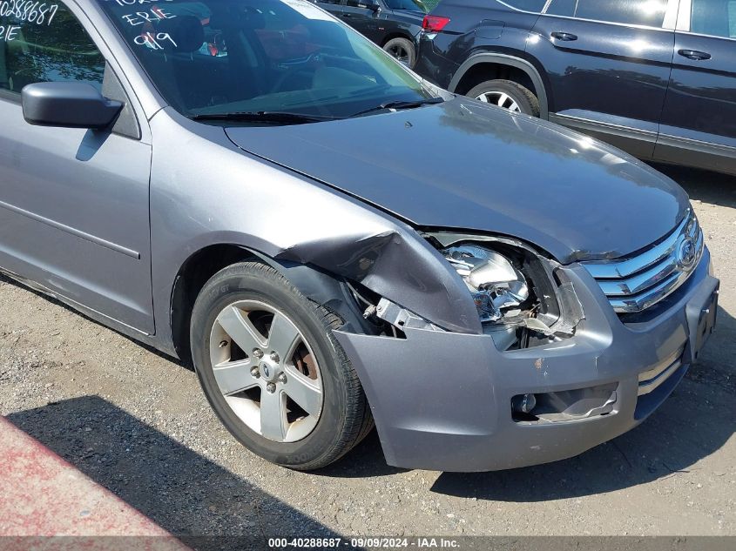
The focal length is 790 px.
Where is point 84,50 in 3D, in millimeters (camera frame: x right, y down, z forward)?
(-1188, -944, 3305)

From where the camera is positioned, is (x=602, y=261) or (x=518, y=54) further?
(x=518, y=54)

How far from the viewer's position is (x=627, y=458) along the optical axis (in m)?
3.10

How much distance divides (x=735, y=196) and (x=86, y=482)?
5782 mm

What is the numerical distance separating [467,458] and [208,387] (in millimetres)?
1082

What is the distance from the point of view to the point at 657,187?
3297 mm

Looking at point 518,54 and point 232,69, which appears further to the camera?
point 518,54

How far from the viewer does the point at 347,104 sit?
3480 millimetres

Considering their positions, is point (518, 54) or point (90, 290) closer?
point (90, 290)

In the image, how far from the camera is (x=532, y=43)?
669cm

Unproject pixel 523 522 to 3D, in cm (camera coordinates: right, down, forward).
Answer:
(54, 86, 274)

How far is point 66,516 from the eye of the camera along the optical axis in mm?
2500

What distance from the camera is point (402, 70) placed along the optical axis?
422 centimetres

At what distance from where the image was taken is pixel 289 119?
10.4ft

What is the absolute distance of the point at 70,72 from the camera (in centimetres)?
336

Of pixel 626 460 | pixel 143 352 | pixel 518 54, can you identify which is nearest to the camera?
pixel 626 460

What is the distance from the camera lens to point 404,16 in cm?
1149

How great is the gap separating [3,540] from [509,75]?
5810 mm

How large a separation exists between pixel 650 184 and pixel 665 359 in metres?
0.87

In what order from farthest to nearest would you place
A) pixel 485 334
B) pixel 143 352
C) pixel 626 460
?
pixel 143 352, pixel 626 460, pixel 485 334

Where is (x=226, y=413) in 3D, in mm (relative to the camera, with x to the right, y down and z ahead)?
(-547, 533, 3043)

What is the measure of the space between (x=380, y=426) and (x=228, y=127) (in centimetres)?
128

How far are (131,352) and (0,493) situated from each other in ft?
4.03
